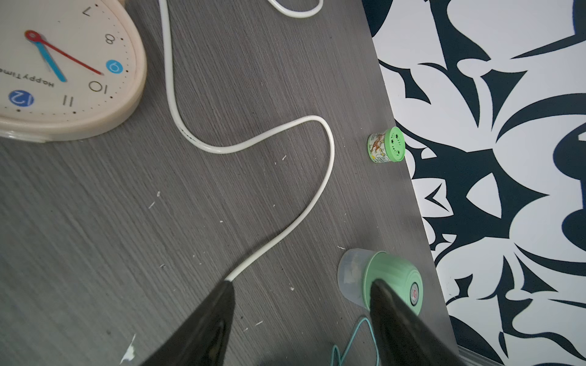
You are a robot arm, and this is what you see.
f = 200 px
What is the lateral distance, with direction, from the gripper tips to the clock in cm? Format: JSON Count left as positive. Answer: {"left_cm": 16.2}
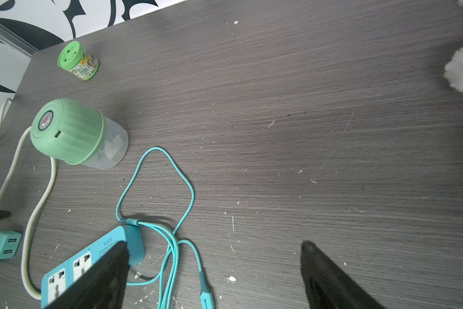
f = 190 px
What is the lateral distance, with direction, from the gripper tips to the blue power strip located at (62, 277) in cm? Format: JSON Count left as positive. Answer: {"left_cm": 23.2}
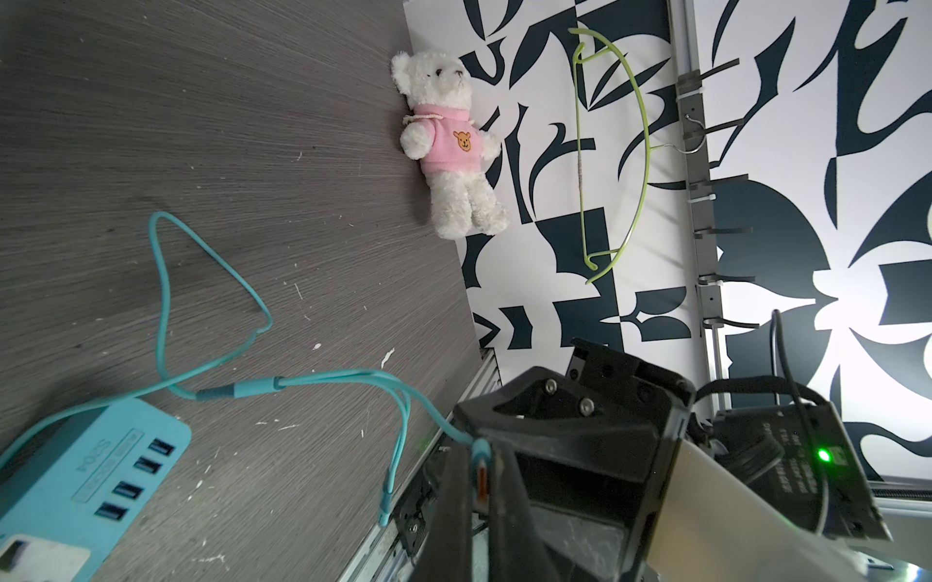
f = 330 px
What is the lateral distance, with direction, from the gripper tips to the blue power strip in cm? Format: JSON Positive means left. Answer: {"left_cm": 20.1}
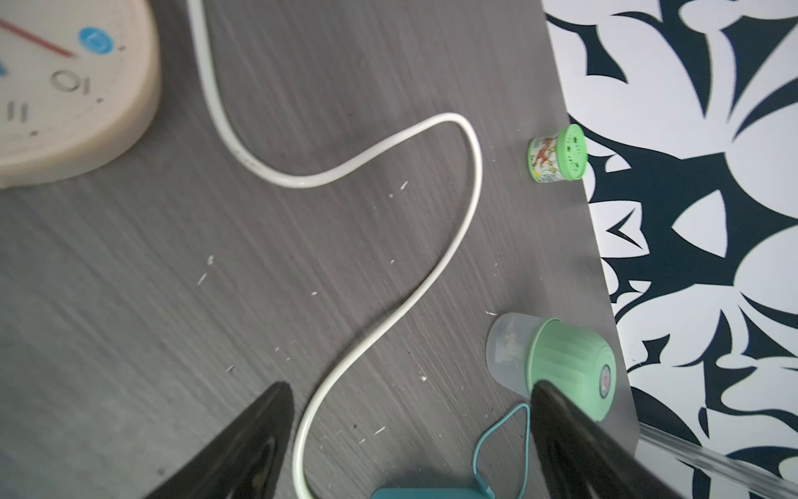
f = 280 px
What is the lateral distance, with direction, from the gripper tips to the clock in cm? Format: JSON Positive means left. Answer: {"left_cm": 13.4}
